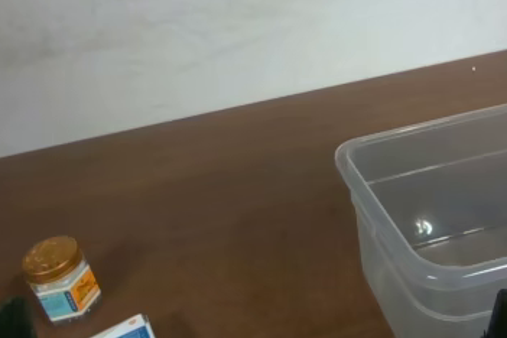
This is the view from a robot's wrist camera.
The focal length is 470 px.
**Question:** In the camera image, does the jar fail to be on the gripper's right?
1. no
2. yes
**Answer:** 2

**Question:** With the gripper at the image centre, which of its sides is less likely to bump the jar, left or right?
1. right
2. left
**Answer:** 1

